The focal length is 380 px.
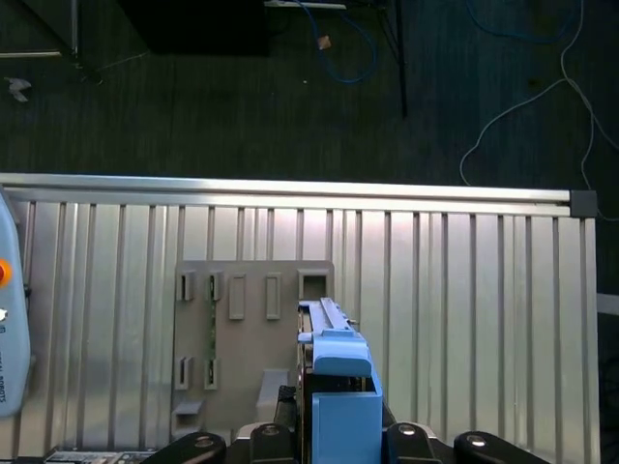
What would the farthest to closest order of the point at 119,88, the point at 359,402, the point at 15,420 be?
the point at 119,88, the point at 15,420, the point at 359,402

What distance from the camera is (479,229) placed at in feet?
1.733

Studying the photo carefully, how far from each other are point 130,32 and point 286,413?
160.1 cm

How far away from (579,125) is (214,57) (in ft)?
4.503

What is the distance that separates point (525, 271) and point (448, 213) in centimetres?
13.5

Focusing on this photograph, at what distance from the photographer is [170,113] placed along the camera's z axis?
134.5 cm

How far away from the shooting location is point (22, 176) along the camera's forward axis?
1.655 ft

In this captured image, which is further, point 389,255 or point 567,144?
point 567,144

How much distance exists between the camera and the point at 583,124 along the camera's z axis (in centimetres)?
141.5

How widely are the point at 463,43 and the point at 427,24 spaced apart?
0.153 meters

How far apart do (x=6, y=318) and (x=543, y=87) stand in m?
1.697

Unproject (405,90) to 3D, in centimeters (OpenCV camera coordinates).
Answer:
(34.9, -53.3, 138.4)

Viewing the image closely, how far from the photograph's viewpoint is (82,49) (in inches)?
53.07

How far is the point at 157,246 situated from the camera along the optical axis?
1.663 ft

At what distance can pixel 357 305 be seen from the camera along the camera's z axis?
515 millimetres

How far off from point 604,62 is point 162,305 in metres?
1.773

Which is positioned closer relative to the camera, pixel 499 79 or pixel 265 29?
pixel 265 29

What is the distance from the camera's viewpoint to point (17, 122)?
132.3 cm

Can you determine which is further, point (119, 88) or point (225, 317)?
point (119, 88)

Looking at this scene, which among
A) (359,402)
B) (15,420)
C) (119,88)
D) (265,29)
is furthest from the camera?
(119,88)

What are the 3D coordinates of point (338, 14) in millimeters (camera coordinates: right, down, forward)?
(107, -815, 1393)

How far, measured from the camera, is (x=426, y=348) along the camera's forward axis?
0.515m

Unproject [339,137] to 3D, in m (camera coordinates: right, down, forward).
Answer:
(0.107, -0.353, 1.361)
